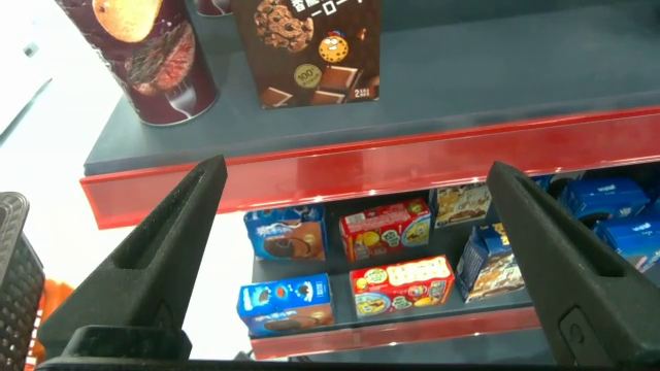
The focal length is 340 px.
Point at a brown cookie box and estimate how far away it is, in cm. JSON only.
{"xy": [303, 77], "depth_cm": 22.7}
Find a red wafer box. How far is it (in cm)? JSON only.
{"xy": [399, 287], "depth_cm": 46.1}
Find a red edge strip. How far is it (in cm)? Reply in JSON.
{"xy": [512, 319], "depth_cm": 51.8}
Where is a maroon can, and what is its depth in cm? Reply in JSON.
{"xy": [138, 31], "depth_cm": 20.1}
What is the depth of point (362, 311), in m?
0.492
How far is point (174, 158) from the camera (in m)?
0.228
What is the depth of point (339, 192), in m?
0.235
